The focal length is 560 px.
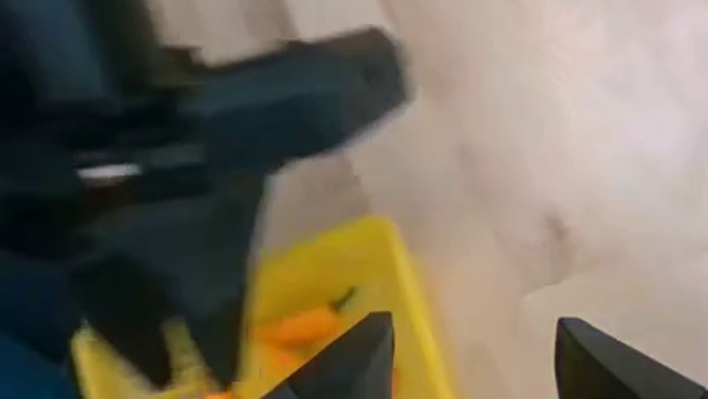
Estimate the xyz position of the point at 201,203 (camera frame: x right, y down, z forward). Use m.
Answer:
(-0.037, 0.001, 0.144)

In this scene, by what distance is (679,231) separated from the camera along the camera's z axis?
0.201m

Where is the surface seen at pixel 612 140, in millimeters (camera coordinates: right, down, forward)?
(104, -24, 215)

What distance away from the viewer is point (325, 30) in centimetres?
27.6

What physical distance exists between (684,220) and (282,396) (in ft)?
0.625

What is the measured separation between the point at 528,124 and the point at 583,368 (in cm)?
16.2

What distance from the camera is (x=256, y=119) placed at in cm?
11.7

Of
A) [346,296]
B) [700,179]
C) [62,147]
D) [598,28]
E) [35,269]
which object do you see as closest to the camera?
[62,147]

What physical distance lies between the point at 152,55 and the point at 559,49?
16.0 cm

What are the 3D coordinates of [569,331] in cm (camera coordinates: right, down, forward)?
(3.8, 2.3, 9.3)

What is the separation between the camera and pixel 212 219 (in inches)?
5.90

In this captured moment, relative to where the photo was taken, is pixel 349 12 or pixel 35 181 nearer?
pixel 35 181

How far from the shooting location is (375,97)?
12.2cm

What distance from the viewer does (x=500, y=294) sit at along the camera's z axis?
0.752 feet

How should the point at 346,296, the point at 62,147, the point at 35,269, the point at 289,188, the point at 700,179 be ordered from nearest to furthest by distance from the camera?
the point at 62,147 < the point at 35,269 < the point at 700,179 < the point at 346,296 < the point at 289,188

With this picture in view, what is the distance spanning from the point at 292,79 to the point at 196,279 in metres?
0.075

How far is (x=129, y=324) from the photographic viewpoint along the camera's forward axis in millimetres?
190

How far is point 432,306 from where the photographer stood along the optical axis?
0.793 feet

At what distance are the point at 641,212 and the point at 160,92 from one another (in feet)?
0.577

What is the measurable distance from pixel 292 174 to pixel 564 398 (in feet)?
0.661

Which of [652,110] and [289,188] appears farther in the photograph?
[289,188]

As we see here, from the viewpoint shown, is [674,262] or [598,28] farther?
[598,28]

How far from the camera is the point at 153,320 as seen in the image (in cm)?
19.6
